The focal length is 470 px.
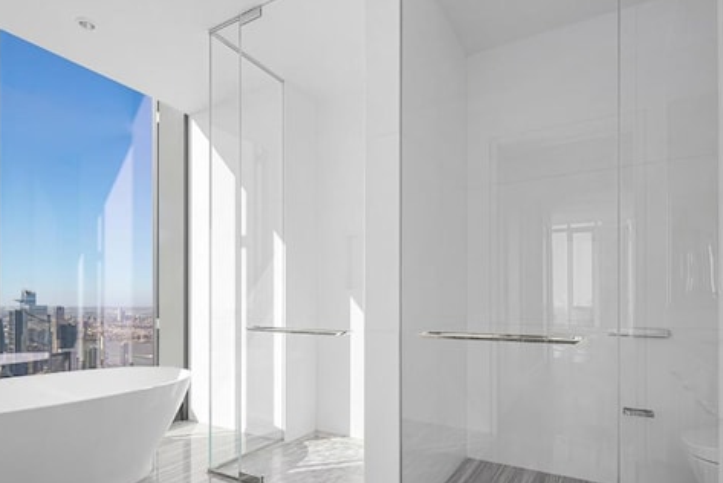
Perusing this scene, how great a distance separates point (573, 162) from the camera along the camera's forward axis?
193cm

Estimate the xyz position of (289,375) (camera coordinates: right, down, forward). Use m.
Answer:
(-0.43, 0.80, 2.75)

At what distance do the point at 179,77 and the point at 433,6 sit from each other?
214cm

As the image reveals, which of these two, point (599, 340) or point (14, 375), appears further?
point (14, 375)

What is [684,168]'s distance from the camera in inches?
70.7

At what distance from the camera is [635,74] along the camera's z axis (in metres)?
1.86

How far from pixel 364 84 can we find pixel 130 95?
2.64m

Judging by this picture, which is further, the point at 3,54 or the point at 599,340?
the point at 3,54

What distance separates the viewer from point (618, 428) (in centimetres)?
180

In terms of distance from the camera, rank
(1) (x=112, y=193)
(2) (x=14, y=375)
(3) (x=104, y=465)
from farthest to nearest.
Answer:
1. (1) (x=112, y=193)
2. (2) (x=14, y=375)
3. (3) (x=104, y=465)

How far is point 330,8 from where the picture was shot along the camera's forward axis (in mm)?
2678

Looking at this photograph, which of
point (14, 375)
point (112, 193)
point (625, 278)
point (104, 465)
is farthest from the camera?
point (112, 193)

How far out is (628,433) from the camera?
179 cm

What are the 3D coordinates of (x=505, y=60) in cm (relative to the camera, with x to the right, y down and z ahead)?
(58, -73, 204)

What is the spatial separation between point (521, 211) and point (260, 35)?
1897 mm

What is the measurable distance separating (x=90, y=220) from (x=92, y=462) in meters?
2.07

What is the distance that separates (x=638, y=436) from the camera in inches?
69.9

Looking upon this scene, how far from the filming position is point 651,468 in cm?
175

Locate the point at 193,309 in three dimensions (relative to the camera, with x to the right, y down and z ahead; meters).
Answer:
(-1.53, 0.62, 4.14)

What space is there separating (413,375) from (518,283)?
2.11 feet

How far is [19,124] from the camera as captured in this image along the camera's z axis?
323 centimetres

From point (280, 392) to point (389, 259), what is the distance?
115 cm

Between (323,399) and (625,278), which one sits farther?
(323,399)
